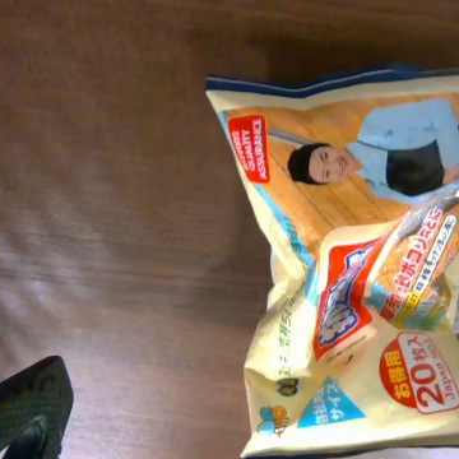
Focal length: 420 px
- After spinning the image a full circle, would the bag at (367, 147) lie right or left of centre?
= right
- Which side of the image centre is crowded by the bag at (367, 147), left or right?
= right
